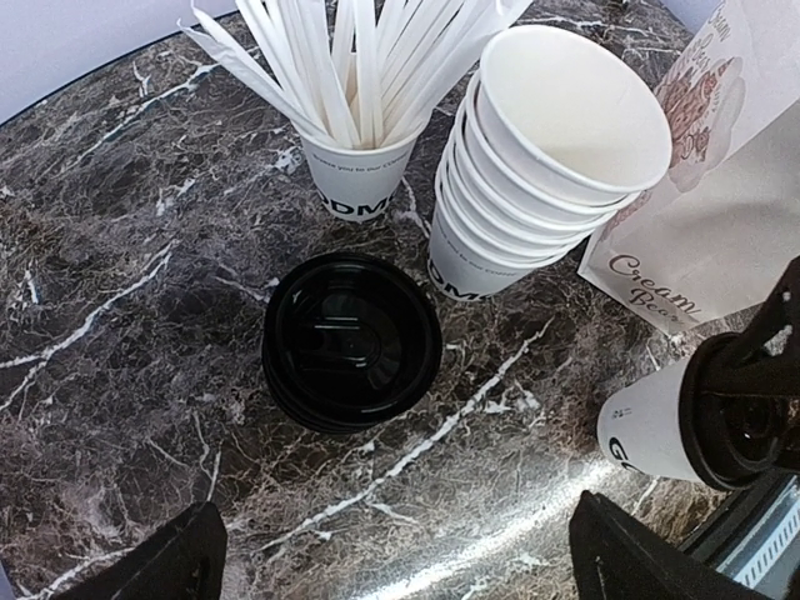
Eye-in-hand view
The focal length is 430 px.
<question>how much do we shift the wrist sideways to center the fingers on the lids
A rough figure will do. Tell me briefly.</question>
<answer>I'd say 2 centimetres to the left.</answer>
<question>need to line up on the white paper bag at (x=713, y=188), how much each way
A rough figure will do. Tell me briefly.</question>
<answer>Translate 18 centimetres to the right and 7 centimetres up.</answer>
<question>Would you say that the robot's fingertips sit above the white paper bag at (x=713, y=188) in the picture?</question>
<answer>No.</answer>
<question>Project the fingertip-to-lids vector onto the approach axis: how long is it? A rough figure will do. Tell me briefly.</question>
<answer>The lids: 13 centimetres.</answer>
